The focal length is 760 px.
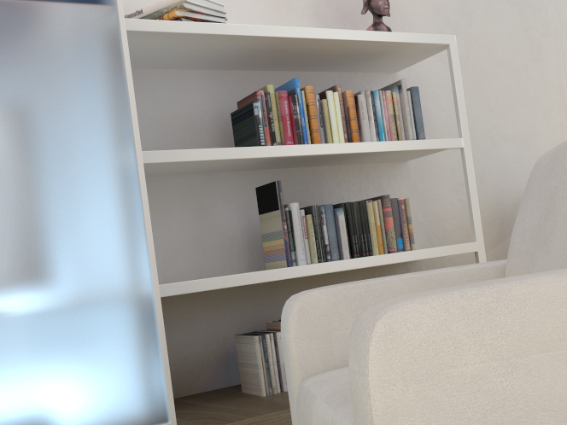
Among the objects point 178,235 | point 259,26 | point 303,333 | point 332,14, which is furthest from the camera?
point 332,14

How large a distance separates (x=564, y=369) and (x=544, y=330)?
0.07m

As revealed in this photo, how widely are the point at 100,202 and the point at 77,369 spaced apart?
0.50 meters

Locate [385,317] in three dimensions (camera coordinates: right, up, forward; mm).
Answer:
(147, -152, 1080)

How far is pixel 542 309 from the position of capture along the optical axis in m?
1.11

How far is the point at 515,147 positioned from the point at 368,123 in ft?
4.28

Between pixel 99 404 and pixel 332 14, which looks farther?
pixel 332 14

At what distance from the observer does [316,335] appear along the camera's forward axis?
185cm

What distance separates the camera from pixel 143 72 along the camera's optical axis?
10.4 feet

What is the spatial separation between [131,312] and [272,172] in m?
1.24

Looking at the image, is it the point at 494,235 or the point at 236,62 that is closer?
the point at 236,62

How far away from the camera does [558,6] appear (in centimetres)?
442

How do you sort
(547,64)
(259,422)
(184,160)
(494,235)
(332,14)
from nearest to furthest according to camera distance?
1. (259,422)
2. (184,160)
3. (332,14)
4. (494,235)
5. (547,64)

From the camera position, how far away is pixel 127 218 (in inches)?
92.8

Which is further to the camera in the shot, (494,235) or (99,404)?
(494,235)

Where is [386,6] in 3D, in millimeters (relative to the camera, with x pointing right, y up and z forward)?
(459, 916, 3394)

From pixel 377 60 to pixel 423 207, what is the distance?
78 centimetres

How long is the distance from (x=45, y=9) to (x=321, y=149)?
3.74 feet

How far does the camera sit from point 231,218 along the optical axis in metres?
3.27

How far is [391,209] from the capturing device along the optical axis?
3179mm

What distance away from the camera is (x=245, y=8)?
343 cm

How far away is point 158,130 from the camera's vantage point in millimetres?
3164

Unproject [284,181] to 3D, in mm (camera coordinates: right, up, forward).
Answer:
(7, 139, 3413)
